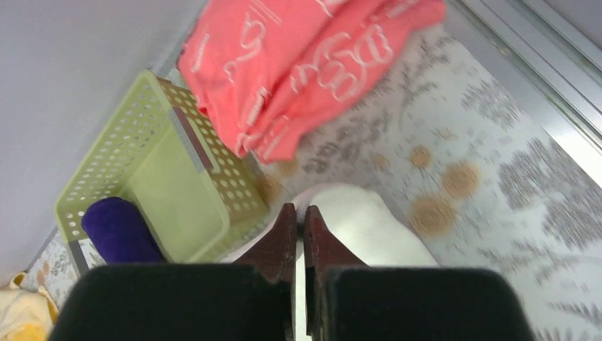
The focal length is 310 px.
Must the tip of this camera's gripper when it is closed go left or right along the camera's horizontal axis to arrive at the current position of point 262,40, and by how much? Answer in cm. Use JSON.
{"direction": "left", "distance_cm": 3.5}

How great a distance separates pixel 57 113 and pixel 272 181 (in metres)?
0.33

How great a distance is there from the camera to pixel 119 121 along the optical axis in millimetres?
375

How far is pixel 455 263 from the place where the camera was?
27.1 centimetres

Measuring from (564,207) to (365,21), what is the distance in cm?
21.3

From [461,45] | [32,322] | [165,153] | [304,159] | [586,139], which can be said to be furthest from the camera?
[32,322]

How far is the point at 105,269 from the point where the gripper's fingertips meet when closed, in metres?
0.12

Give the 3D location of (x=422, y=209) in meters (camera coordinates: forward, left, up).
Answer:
(0.283, -0.109, -0.032)

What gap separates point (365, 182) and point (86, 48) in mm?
378

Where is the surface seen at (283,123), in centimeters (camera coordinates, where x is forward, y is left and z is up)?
(29.2, 1.9, 4.8)

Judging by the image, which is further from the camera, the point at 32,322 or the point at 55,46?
the point at 32,322

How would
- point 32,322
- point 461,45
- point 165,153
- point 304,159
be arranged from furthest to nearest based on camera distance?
point 32,322, point 165,153, point 304,159, point 461,45

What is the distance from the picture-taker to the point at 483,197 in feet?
0.85

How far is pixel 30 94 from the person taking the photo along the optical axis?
0.39 metres

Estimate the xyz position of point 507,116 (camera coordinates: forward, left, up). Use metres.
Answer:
(0.248, -0.166, 0.047)

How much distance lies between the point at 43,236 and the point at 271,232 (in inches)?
30.46

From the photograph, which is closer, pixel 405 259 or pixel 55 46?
pixel 405 259

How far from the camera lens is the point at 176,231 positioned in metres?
0.44

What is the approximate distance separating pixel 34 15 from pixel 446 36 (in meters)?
0.42

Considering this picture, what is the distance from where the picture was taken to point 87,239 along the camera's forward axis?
0.46 meters

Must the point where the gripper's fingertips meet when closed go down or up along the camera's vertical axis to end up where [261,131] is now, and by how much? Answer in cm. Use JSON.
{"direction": "up", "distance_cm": 5.7}

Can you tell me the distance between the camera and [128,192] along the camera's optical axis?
1.602 feet

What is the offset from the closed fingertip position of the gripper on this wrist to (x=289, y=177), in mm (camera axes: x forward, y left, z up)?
(200, 16, 14)

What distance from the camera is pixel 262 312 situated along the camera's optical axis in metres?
0.04

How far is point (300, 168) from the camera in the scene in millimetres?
342

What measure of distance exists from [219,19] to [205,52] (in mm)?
34

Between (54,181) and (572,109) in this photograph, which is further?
(54,181)
